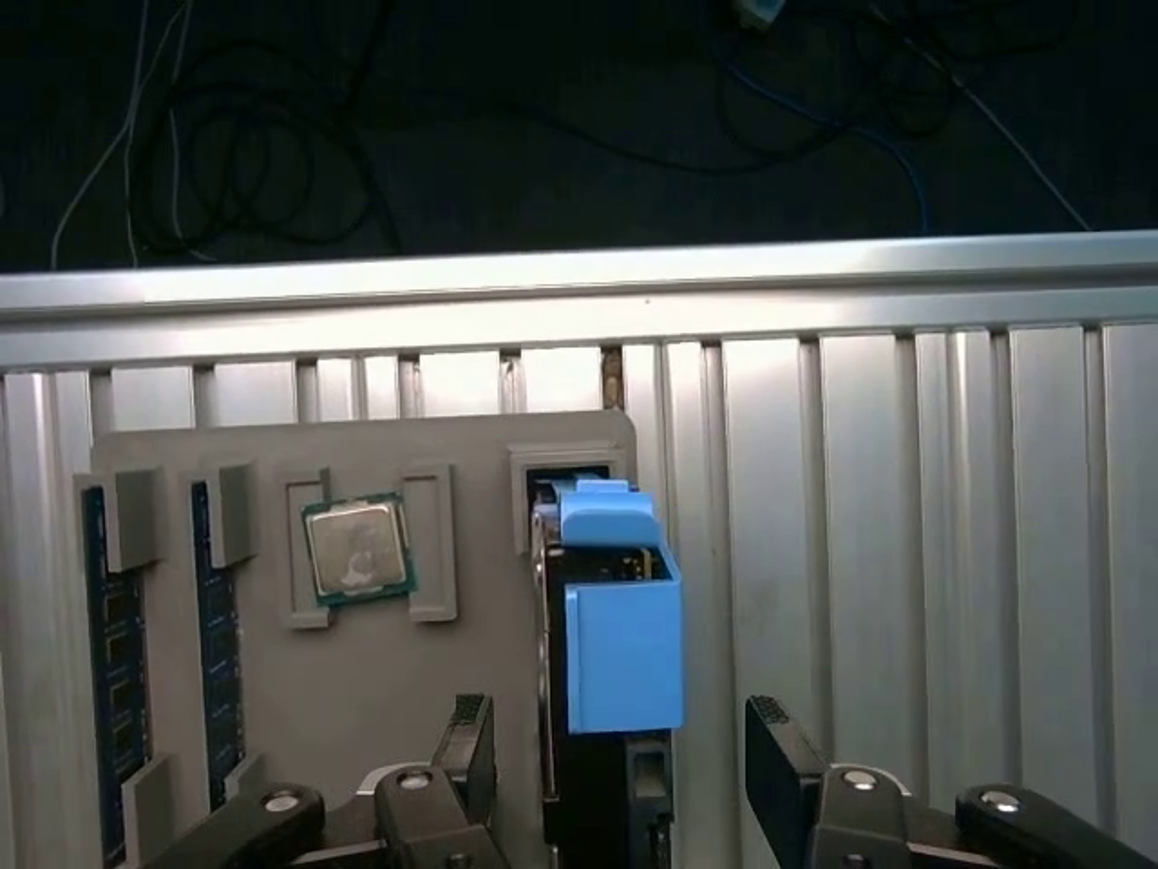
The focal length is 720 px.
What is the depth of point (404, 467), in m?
0.26
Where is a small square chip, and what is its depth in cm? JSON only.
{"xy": [359, 547], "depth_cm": 25.9}
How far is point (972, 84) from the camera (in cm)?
113.5
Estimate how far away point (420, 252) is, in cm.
110.1
